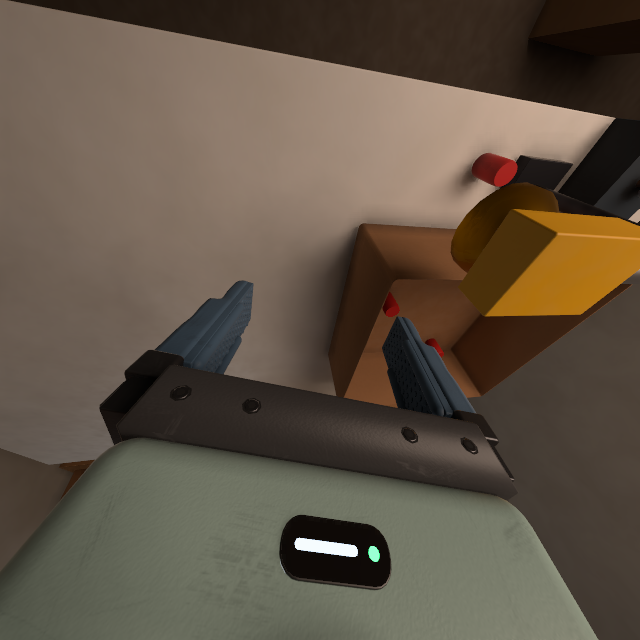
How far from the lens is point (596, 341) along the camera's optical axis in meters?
1.93

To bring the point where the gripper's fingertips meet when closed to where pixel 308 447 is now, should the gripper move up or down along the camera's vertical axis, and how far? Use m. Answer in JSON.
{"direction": "down", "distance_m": 0.031}

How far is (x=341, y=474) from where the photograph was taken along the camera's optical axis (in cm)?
5.0

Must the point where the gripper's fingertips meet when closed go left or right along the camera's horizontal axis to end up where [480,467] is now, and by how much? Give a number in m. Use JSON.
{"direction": "right", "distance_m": 0.040}

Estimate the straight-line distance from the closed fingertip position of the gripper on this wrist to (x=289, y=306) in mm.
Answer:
539

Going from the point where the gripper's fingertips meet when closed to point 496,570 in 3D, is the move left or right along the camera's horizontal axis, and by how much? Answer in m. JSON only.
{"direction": "right", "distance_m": 0.030}

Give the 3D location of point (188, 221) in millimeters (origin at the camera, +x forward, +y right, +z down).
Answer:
(473, -274, -205)

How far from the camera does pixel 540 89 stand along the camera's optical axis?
979 millimetres

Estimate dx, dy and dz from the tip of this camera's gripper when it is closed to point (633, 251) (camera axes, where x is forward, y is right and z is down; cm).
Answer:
(4.3, 27.0, -5.8)

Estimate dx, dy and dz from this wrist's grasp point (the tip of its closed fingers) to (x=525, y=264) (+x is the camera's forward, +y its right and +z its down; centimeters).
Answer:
(4.0, 17.4, -4.6)

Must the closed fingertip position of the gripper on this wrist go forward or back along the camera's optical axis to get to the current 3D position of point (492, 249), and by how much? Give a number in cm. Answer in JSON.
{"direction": "forward", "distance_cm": 7.0}

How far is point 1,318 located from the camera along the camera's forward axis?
0.57m

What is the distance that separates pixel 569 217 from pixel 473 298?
101mm

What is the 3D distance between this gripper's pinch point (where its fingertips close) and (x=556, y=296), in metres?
0.25

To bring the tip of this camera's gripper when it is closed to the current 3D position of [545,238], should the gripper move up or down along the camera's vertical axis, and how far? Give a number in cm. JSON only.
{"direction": "up", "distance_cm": 6.3}

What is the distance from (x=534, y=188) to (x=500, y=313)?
136 millimetres

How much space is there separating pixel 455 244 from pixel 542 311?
0.385 feet

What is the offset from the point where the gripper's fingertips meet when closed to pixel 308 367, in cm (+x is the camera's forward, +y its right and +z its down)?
(78.6, -4.9, 19.8)

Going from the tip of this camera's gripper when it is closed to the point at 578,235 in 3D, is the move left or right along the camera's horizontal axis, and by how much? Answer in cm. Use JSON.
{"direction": "right", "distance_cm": 19.9}

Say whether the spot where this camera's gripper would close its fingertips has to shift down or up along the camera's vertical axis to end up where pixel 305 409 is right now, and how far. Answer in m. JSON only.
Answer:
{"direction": "down", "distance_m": 0.026}
